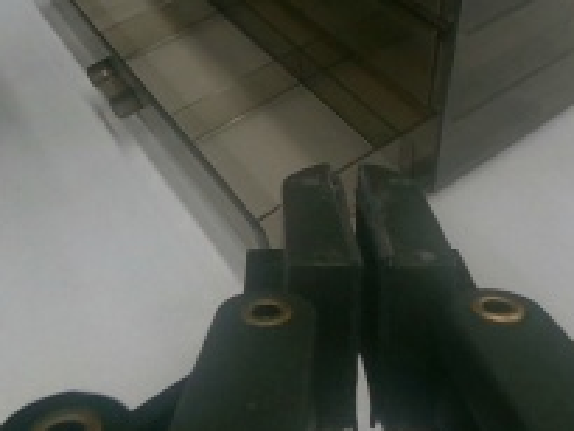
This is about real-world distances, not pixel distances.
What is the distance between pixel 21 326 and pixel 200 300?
6.2 centimetres

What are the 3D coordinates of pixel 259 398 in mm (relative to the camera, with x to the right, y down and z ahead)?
(-3, 18, 60)

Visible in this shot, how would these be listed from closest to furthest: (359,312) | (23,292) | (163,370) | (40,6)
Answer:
(359,312) < (163,370) < (23,292) < (40,6)

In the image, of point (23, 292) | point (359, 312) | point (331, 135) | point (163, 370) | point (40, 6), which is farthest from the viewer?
point (40, 6)

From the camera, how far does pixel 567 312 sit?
0.633ft

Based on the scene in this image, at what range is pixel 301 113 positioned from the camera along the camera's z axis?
26.1 centimetres

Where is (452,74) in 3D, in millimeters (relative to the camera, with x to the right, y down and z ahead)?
(49, -42, 181)

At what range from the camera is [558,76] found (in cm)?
22.5

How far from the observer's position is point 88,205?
24.2 cm

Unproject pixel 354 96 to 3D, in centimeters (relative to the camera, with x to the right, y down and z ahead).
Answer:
(2.6, -4.6, 23.7)

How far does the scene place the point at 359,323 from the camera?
8.2 centimetres

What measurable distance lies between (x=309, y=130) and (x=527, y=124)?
0.284 ft

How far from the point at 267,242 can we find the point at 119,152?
10.1 centimetres

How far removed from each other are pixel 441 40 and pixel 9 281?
16.9cm

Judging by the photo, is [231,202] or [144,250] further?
[144,250]

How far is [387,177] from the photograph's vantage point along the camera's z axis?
4.06 inches

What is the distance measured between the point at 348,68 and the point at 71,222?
0.399 feet

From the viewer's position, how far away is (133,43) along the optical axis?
11.94 inches

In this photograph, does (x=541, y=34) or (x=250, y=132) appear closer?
(x=541, y=34)

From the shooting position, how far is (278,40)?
0.270m

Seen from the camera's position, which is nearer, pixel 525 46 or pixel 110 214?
pixel 525 46

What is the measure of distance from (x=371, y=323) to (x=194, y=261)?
142 mm

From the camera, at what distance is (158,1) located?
32.9cm
